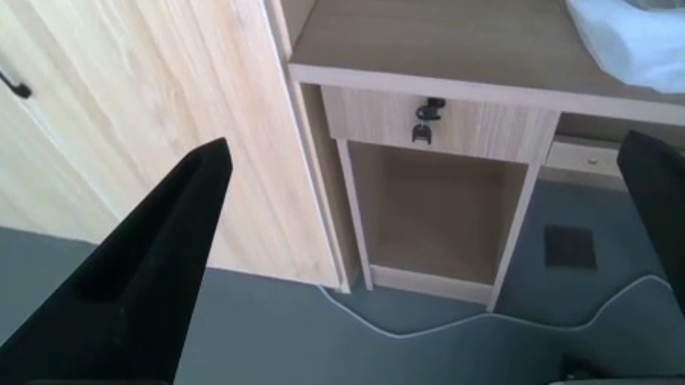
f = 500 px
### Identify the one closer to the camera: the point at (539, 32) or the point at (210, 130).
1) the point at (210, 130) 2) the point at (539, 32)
2

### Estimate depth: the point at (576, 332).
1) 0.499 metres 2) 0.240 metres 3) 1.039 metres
3

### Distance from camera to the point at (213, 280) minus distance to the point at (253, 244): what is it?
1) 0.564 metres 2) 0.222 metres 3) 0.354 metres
2

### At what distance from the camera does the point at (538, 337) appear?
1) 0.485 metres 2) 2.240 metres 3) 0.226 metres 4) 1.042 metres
4

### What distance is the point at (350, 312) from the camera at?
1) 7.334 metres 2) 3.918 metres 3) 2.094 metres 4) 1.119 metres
4

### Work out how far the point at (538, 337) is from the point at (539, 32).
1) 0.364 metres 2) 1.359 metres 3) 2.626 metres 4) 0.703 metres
4

